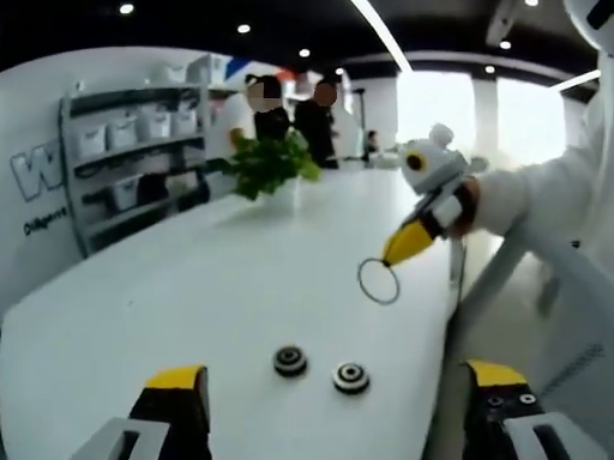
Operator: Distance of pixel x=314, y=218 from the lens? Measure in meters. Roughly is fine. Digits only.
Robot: 0.86
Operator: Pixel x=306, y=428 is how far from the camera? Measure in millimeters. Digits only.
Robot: 204
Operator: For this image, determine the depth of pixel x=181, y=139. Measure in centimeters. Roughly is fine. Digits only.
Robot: 211
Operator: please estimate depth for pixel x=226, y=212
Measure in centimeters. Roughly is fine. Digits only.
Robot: 109
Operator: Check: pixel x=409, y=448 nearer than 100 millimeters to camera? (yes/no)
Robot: no
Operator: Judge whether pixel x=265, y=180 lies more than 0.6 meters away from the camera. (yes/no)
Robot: yes
